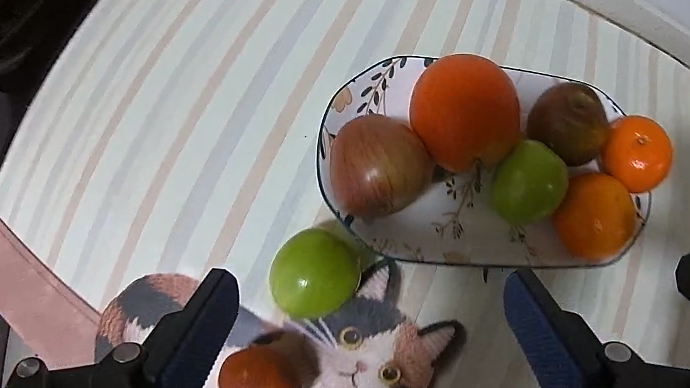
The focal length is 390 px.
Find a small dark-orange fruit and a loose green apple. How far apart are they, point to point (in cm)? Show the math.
Small dark-orange fruit: pixel (257, 384), depth ≈ 19.8 cm
Loose green apple: pixel (313, 273), depth ≈ 22.2 cm
Gap across the image ≈ 7.4 cm
Depth gap = 22.2 − 19.8 = 2.4 cm
Distance = √(gap across the image² + depth gap²) = √(7.4² + 2.4²) = 7.8 cm
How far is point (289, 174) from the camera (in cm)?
29.1
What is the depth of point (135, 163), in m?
0.291
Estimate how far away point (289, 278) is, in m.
0.222
